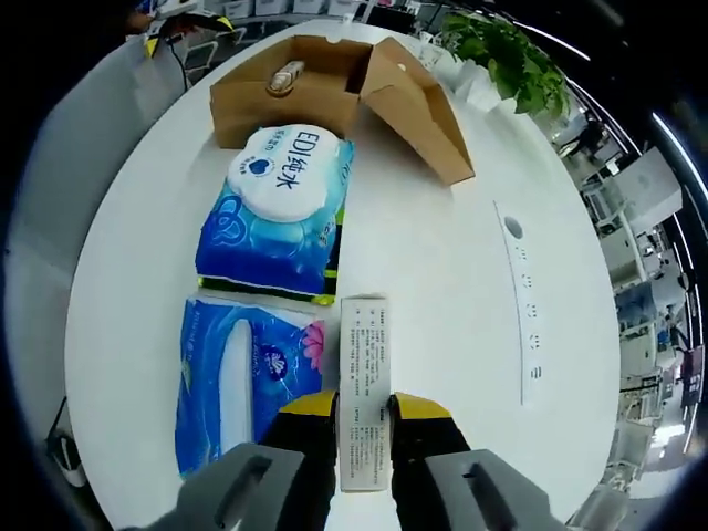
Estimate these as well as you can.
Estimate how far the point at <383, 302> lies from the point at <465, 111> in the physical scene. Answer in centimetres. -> ~55.9 centimetres
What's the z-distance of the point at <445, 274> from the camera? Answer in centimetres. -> ~23.1 centimetres
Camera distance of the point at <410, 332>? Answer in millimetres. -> ~201 millimetres
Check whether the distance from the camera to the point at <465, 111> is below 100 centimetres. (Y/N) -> Y
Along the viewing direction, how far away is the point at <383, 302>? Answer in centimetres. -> ~13.8 centimetres
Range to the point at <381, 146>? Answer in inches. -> ~10.6 inches
